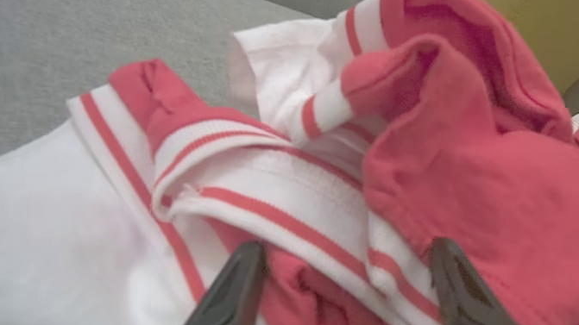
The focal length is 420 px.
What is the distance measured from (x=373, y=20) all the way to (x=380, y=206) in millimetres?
63

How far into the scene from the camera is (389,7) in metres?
0.131

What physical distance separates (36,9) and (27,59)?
1.47 inches

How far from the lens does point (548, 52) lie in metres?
0.663

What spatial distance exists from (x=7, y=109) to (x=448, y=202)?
141mm

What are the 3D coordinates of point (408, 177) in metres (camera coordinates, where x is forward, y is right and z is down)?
(0.108, 0.031, 0.004)

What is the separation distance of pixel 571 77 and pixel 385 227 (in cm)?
80.8

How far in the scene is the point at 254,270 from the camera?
0.095 m

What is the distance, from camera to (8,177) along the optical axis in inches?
5.05

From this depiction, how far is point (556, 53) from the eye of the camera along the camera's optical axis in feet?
2.203

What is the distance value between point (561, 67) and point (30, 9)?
775 mm

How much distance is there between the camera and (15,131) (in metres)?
0.144

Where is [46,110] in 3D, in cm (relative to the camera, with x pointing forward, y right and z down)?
(15.5, -8.2, -1.7)

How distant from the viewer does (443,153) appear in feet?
0.358

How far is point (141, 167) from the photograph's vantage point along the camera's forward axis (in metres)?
0.141

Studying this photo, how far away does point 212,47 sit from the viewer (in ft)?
0.778

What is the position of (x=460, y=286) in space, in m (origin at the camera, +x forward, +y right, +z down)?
(0.081, 0.035, 0.025)
